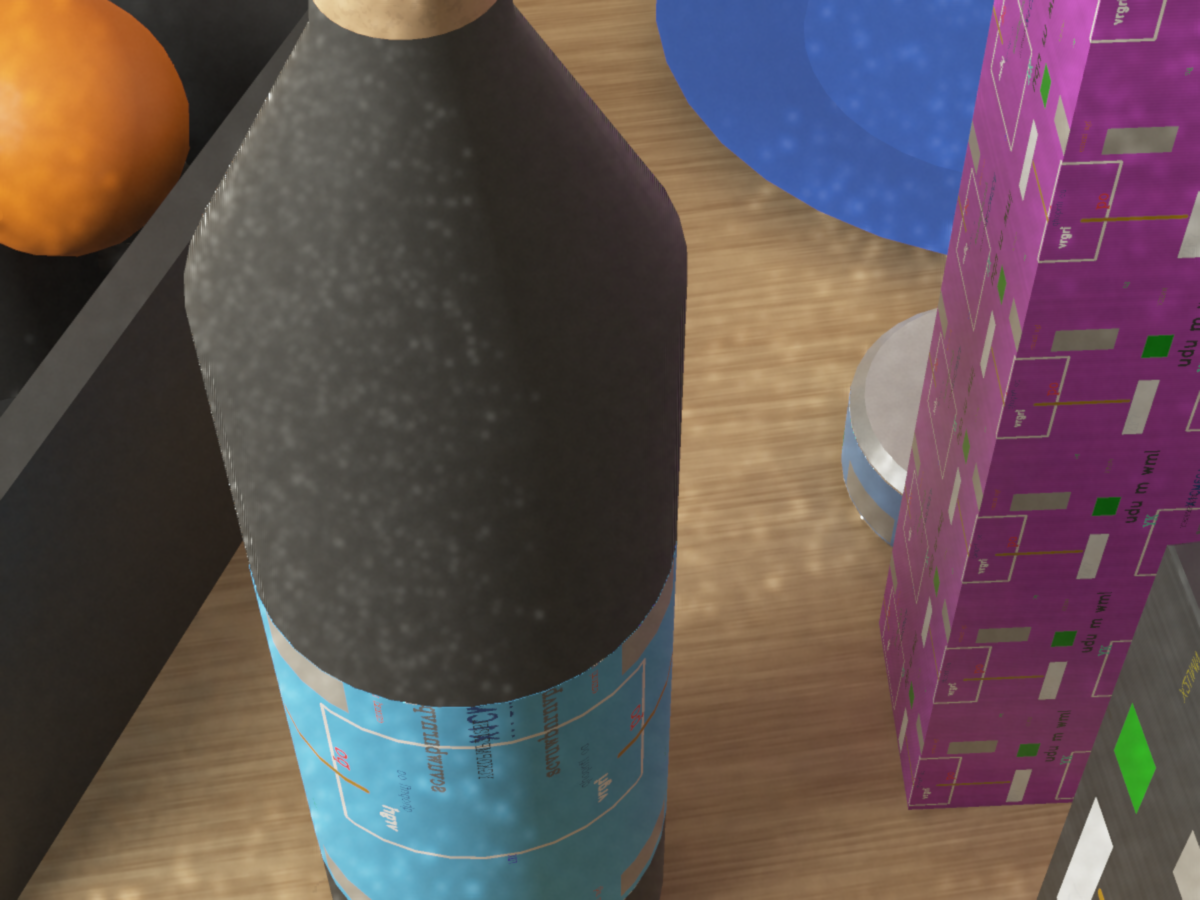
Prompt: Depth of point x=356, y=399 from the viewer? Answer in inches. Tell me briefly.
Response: Looks like 12.8 inches.

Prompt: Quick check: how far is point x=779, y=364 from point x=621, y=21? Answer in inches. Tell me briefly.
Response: Estimated: 6.8 inches.

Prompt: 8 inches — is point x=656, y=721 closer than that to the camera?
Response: no

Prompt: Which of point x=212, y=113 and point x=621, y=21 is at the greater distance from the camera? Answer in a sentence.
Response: Point x=621, y=21 sits farther back.

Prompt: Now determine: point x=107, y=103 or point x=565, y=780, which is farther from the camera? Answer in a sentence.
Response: Point x=107, y=103 is the farther one.

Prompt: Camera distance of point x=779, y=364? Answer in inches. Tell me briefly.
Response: 25.4 inches from the camera.

